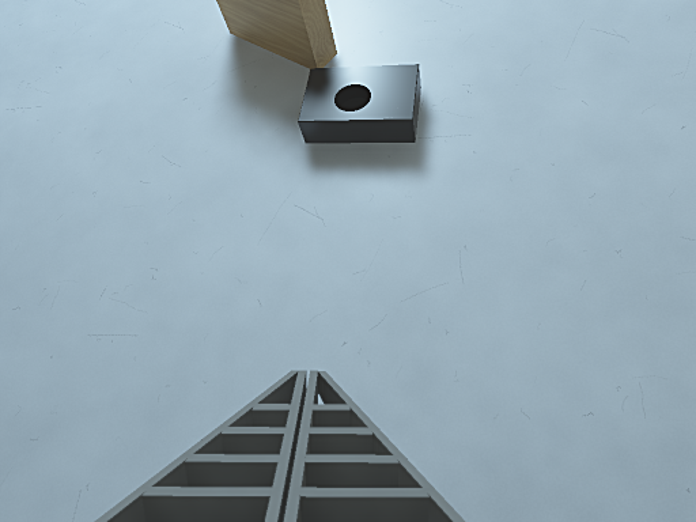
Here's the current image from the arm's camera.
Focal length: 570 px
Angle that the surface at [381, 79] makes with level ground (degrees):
0°
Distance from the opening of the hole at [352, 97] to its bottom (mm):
10 mm
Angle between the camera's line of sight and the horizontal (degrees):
59°
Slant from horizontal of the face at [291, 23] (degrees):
90°
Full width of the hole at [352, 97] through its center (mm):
20 mm
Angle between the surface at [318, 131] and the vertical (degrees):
0°
